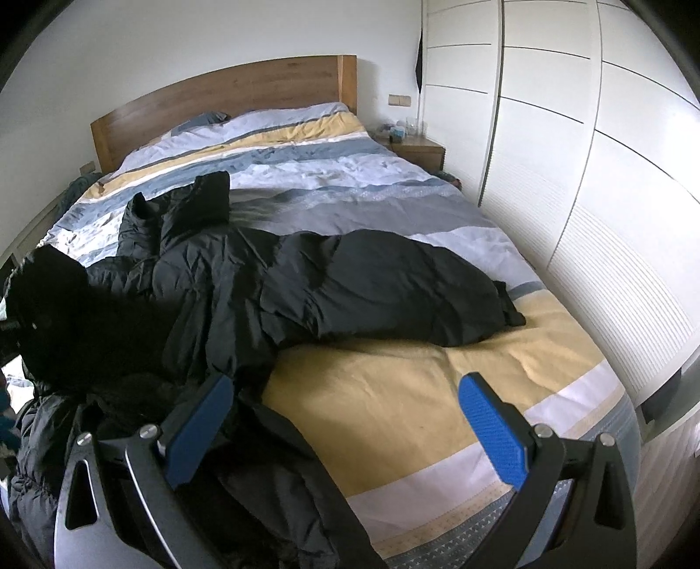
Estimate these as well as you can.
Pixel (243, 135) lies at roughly 44.6 in from the camera.
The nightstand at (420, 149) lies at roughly 56.5 in from the camera.
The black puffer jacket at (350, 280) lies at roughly 12.2 in from the camera.
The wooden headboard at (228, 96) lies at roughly 47.0 in from the camera.
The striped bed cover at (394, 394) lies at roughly 10.4 in from the camera.
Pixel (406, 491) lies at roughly 7.5 in from the camera.
